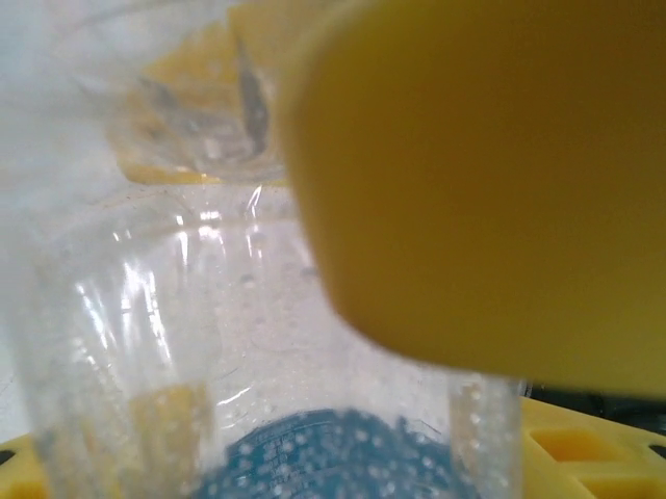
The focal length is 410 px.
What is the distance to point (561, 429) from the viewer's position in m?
0.07

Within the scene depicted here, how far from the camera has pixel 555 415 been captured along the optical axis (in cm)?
7.6

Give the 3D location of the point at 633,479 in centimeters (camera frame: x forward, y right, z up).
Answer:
(5.7, 4.3, -3.2)

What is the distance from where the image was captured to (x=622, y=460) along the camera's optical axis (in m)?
0.06

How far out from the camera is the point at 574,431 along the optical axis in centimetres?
7.0

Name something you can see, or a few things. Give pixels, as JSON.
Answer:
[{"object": "bottle", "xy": [259, 343]}, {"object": "big blurry yellow block", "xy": [479, 188]}]

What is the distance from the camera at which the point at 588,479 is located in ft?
0.19

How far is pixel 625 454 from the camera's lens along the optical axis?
61mm

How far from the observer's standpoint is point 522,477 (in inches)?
2.31

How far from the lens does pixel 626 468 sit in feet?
0.19
